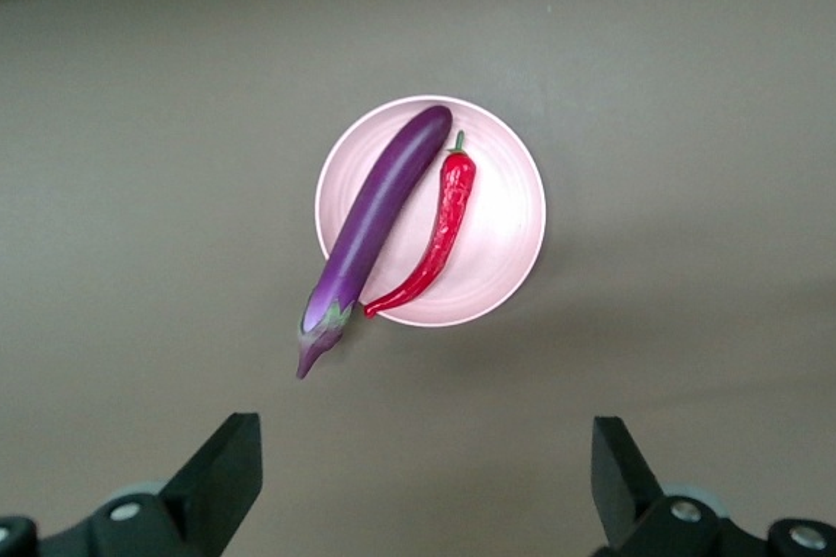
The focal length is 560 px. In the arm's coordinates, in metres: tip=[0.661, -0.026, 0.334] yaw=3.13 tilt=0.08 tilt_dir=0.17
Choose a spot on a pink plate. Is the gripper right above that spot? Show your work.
Pink plate: pixel (507, 225)
Going straight down, the gripper lands at: (484, 246)
Error right in the picture ≈ 0.020 m
Error up in the picture ≈ 0.019 m
Picture right, in the arm's axes = (cos(yaw), sin(yaw)) = (cos(3.13), sin(3.13)) = (-1.000, 0.012)
Picture up, in the arm's axes = (-sin(yaw), cos(yaw)) = (-0.012, -1.000)
Move = error right · picture right + error up · picture up = 0.020 · (-1.000, 0.012) + 0.019 · (-0.012, -1.000) = (-0.020, -0.019) m
Goal = tip + move = (0.661, -0.026) + (-0.020, -0.019) = (0.641, -0.045) m
Length of the move = √((-0.020)² + (-0.019)²) = 0.028 m
Lined up (within 0.02 m)? 0.028 ≥ 0.02, so no
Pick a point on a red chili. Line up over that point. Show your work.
Red chili: pixel (443, 225)
Going straight down, the gripper lands at: (484, 246)
Error right in the picture ≈ -0.033 m
Error up in the picture ≈ 0.022 m
Picture right, in the arm's axes = (cos(yaw), sin(yaw)) = (cos(3.13), sin(3.13)) = (-1.000, 0.012)
Picture up, in the arm's axes = (-sin(yaw), cos(yaw)) = (-0.012, -1.000)
Move = error right · picture right + error up · picture up = -0.033 · (-1.000, 0.012) + 0.022 · (-0.012, -1.000) = (0.033, -0.022) m
Goal = tip + move = (0.661, -0.026) + (0.033, -0.022) = (0.694, -0.048) m
Length of the move = √(0.033² + (-0.022)²) = 0.040 m
Already lined up (within 0.02 m)? 0.040 ≥ 0.02, so no
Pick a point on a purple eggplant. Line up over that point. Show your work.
Purple eggplant: pixel (376, 216)
Going straight down, the gripper lands at: (484, 246)
Error right in the picture ≈ -0.084 m
Error up in the picture ≈ 0.032 m
Picture right, in the arm's axes = (cos(yaw), sin(yaw)) = (cos(3.13), sin(3.13)) = (-1.000, 0.012)
Picture up, in the arm's axes = (-sin(yaw), cos(yaw)) = (-0.012, -1.000)
Move = error right · picture right + error up · picture up = -0.084 · (-1.000, 0.012) + 0.032 · (-0.012, -1.000) = (0.084, -0.033) m
Goal = tip + move = (0.661, -0.026) + (0.084, -0.033) = (0.745, -0.059) m
Length of the move = √(0.084² + (-0.033)²) = 0.090 m
Already lined up (within 0.02 m)? 0.090 ≥ 0.02, so no
